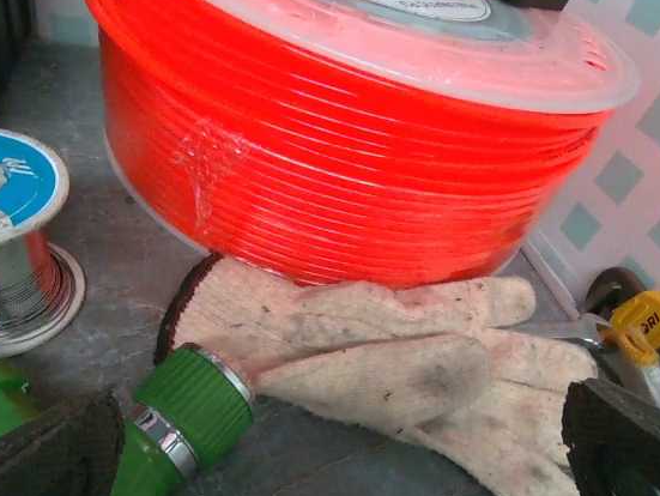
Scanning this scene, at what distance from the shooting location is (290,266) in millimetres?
225

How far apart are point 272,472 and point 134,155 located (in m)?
0.163

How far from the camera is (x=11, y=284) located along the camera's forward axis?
16.6 cm

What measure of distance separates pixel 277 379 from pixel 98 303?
0.292 ft

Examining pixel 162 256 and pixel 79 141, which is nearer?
pixel 162 256

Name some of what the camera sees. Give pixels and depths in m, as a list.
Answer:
- worn glove [424, 349]: 0.201 m

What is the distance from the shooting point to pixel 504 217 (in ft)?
0.767

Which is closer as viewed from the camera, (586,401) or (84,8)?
(586,401)

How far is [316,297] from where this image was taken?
0.211 metres

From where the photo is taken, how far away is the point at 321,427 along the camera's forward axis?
0.189 meters

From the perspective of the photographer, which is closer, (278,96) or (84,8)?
(278,96)

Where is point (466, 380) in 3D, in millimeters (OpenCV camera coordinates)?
(60, 58, 205)

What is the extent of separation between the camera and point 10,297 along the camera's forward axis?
6.68 inches

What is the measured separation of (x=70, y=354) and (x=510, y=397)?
19.1 cm

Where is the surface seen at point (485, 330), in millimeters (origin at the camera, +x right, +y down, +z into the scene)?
(80, 42, 238)

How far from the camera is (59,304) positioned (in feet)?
0.626

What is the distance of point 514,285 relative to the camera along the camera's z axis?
0.264m

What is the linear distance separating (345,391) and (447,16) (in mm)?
184
